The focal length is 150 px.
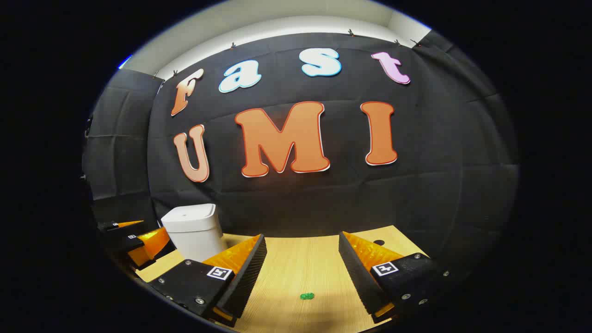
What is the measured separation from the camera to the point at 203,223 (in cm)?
36.0

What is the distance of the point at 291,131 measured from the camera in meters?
0.523

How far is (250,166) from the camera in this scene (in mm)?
564

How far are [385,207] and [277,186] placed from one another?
0.476 meters

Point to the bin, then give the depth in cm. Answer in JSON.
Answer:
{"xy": [194, 231], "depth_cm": 34.1}

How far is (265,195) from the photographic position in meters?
0.586

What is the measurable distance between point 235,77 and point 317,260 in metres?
0.917

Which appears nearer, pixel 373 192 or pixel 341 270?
pixel 341 270

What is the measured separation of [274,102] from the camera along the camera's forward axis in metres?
0.518

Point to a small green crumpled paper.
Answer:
[306, 296]

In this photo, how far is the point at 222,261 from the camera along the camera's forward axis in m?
0.082

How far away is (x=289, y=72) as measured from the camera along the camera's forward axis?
19.29 inches

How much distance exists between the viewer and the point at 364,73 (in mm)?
459

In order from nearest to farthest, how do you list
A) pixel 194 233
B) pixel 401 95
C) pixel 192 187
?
pixel 194 233 → pixel 401 95 → pixel 192 187

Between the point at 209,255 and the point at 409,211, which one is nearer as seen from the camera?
the point at 209,255

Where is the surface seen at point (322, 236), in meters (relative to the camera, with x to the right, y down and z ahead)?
(0.116, 0.334, 0.600)

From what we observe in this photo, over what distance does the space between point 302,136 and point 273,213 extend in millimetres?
370

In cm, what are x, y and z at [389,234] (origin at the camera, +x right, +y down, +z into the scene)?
(40.1, 31.4, 49.6)

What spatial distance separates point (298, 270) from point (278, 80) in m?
0.799
